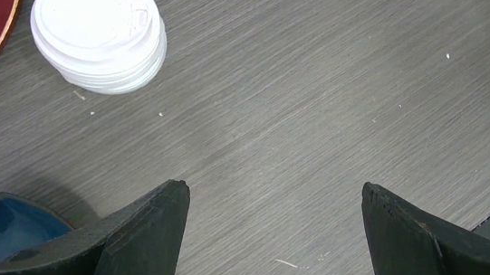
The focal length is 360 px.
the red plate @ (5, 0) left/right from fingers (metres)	left by 0.207
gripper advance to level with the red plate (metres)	0.178
